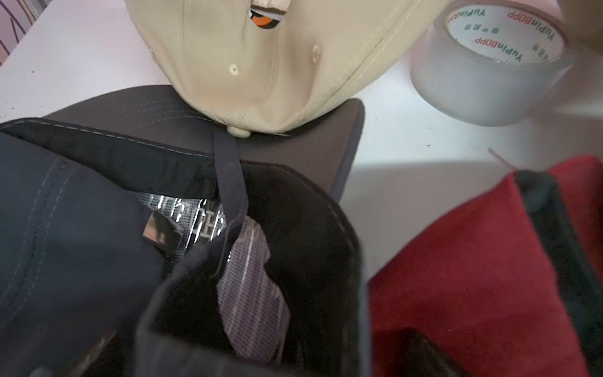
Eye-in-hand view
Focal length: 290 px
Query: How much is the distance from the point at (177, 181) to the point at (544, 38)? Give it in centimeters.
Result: 29.6 cm
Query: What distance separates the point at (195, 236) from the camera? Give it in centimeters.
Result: 16.2 cm
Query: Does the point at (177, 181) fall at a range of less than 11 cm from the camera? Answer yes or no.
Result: no
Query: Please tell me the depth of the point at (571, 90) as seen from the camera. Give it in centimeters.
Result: 28.9 cm
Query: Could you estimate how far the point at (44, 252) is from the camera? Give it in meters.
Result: 0.118 m
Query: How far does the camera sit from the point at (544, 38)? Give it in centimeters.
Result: 25.7 cm
